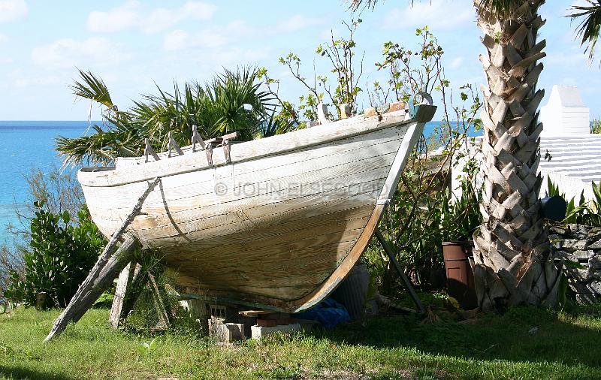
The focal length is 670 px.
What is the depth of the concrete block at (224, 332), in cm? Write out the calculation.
Opposite edges: (209, 329), (245, 336)
True span: about 38.2 cm
Apparent span = sqrt((245 - 209)^2 + (336 - 329)^2) = 37 px
Distance from the camera = focal length * true span / apparent span = 670 * 38.2 / 37 = 691.7 cm
